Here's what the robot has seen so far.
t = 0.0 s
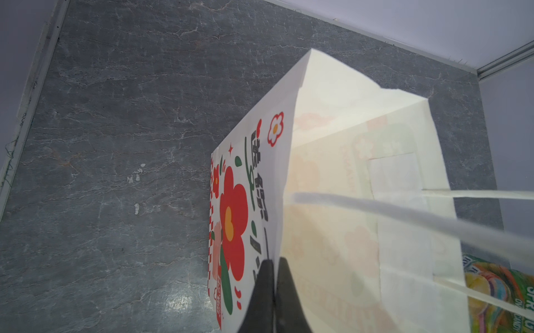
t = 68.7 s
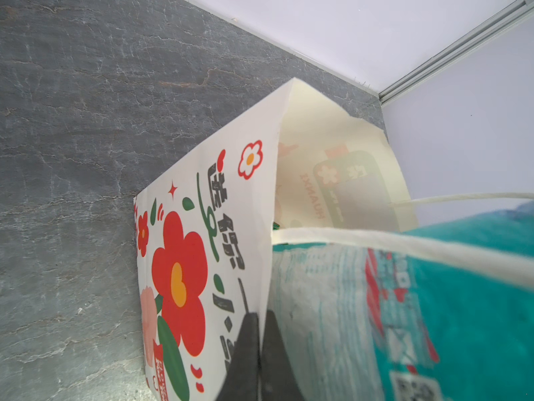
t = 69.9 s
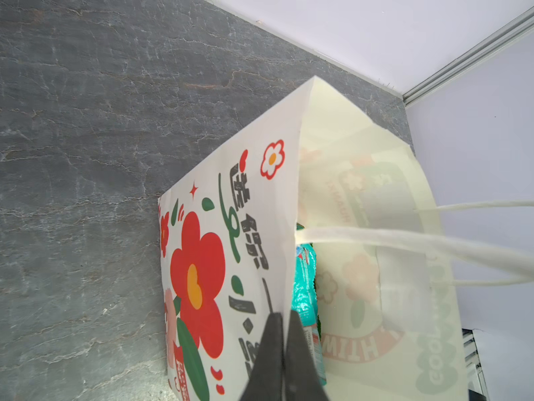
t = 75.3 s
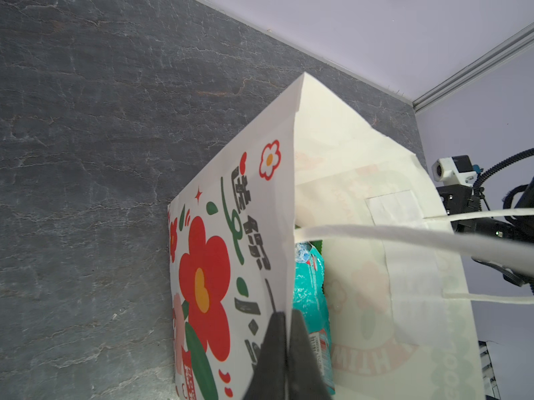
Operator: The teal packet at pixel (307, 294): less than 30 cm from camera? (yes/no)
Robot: yes
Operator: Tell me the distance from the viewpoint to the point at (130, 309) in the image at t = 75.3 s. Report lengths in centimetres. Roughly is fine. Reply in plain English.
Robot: I'd say 28 cm.
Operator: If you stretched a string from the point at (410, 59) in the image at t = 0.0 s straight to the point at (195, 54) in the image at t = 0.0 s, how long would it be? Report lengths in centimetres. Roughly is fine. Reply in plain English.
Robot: About 60 cm, straight-line.
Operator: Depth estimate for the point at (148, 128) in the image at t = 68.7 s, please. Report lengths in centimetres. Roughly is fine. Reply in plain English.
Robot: The camera is 34 cm from the point at (148, 128) in the image at t = 68.7 s.
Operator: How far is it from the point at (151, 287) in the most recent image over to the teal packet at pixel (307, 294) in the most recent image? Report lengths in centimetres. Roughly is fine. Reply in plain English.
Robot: My estimate is 21 cm.
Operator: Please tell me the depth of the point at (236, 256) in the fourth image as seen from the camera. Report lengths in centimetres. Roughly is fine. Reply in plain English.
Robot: Maybe 13 cm.
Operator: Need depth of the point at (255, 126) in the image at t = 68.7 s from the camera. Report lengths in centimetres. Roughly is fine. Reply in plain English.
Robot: Maybe 10 cm.
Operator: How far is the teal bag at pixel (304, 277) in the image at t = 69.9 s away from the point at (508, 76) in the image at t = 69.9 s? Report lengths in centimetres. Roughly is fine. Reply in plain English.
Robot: That's roughly 80 cm.
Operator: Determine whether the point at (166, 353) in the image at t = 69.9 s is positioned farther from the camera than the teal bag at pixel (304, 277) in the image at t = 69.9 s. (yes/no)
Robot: yes
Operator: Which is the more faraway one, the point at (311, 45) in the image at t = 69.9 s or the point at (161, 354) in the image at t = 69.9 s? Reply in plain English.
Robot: The farther one is the point at (311, 45) in the image at t = 69.9 s.
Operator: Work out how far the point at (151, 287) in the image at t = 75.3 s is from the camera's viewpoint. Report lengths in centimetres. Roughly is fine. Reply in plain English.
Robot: The camera is 30 cm from the point at (151, 287) in the image at t = 75.3 s.
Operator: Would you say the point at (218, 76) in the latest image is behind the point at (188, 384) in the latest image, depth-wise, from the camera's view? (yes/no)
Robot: yes
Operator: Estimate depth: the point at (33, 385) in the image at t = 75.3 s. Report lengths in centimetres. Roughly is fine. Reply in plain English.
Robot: The camera is 24 cm from the point at (33, 385) in the image at t = 75.3 s.
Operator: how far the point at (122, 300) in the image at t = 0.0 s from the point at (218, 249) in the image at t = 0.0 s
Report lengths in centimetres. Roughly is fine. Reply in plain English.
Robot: Just about 23 cm.
